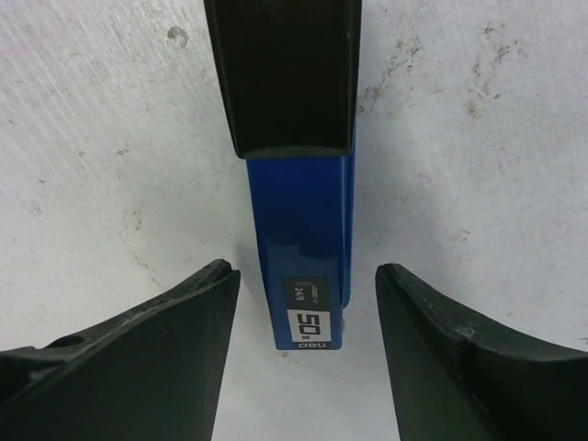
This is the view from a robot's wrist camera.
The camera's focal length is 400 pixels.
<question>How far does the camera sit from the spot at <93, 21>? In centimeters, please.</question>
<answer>12.7 cm from the camera.</answer>
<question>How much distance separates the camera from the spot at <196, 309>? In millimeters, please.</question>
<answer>100 mm from the camera.</answer>
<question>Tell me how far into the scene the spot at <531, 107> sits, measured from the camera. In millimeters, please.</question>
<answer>Maybe 131 mm.</answer>
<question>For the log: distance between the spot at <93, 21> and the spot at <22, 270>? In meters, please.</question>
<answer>Around 0.106 m.</answer>
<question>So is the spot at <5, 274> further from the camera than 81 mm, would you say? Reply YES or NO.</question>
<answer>YES</answer>
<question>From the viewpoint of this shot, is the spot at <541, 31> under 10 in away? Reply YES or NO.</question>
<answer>YES</answer>
